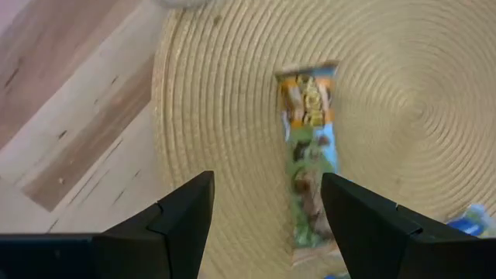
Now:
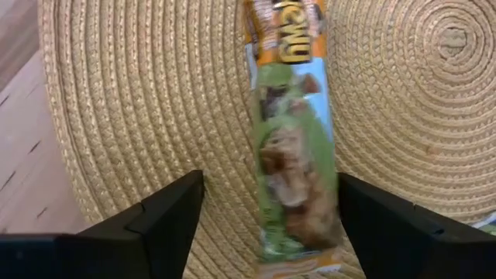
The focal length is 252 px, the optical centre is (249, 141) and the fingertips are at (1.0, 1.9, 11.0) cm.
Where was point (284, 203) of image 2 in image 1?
[308, 212]
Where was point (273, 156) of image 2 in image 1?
[302, 183]
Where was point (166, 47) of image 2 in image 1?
[231, 110]
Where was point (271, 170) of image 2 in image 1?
[301, 192]
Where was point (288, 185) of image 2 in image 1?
[311, 201]
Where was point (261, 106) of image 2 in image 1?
[293, 152]
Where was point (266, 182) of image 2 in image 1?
[297, 199]
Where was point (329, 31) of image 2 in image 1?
[335, 105]
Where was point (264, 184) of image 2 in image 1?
[296, 200]
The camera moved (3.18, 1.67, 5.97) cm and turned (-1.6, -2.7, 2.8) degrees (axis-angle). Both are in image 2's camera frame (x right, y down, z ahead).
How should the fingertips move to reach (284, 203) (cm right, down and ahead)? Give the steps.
Same point in image 1: (308, 212)
Lens distortion: small
With the camera's turn undone = (308, 212) rotated by (1.6, 2.7, -2.8) degrees = (323, 202)
Parallax in x = 323 - 284 = 39 px
Pixels from centre = 323 - 249 = 74 px
Depth = (focal length * move right - pixels from centre * move ahead) / parallax = (252 * 3.18 - 74 * 5.97) / 39 = (801.36 - 441.78) / 39 = 359.58 / 39 = 9.2 cm
Right of the camera = (x - centre x) * depth / focal length = (284 - 249) * 9.2 / 252 = 1.3 cm
Down from the camera = (y - centre y) * depth / focal length = (203 - 141) * 9.2 / 252 = 2.3 cm
From the fingertips = (right, down, depth) - fingertips = (1.3, 2.3, 9.2) - (1.0, 1.9, 11.0) = (0.3, 0.4, -1.8) cm
Between the fingers? yes
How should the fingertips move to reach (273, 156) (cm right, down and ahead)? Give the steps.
Same point in image 1: (302, 183)
Lens distortion: small
With the camera's turn undone = (302, 183) rotated by (1.6, 2.7, -2.8) degrees = (316, 173)
Parallax in x = 316 - 273 = 43 px
Pixels from centre = 316 - 249 = 67 px
Depth = (focal length * move right - pixels from centre * move ahead) / parallax = (252 * 3.18 - 67 * 5.97) / 43 = (801.36 - 399.99) / 43 = 401.37 / 43 = 9.3 cm
Right of the camera = (x - centre x) * depth / focal length = (273 - 249) * 9.3 / 252 = 0.9 cm
Down from the camera = (y - centre y) * depth / focal length = (156 - 141) * 9.3 / 252 = 0.6 cm
From the fingertips = (right, down, depth) - fingertips = (0.9, 0.6, 9.3) - (1.0, 1.9, 11.0) = (-0.1, -1.3, -1.7) cm
Between the fingers? no
